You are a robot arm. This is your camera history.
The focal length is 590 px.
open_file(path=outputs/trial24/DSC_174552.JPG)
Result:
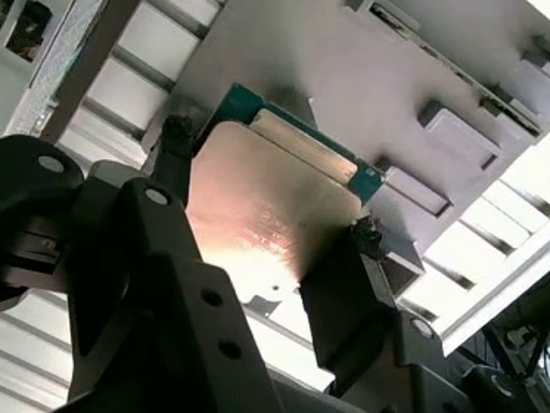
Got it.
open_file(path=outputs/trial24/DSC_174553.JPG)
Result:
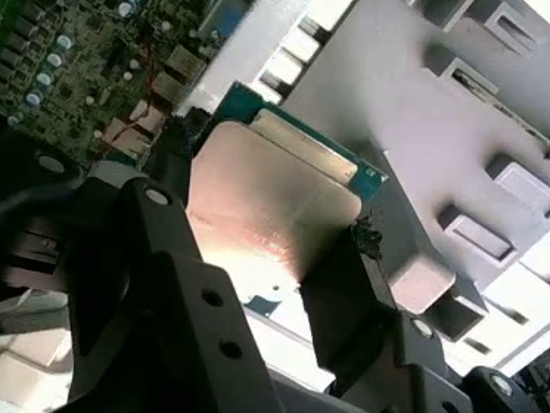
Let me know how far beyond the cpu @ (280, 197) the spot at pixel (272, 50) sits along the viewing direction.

~5.7 centimetres

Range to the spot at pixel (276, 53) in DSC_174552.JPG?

~36.7 centimetres

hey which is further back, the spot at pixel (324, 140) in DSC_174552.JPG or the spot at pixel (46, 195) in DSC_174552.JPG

the spot at pixel (324, 140) in DSC_174552.JPG

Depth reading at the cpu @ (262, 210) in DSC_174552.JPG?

~14.4 centimetres

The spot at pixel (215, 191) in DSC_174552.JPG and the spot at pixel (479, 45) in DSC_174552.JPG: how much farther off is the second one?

~23.5 centimetres

